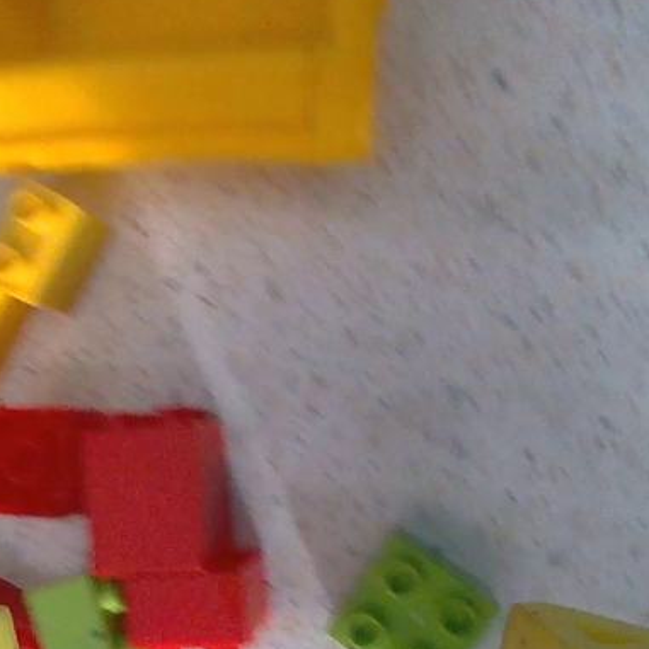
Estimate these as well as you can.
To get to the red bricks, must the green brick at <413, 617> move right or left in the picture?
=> Left.
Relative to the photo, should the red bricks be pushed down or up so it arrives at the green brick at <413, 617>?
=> Down.
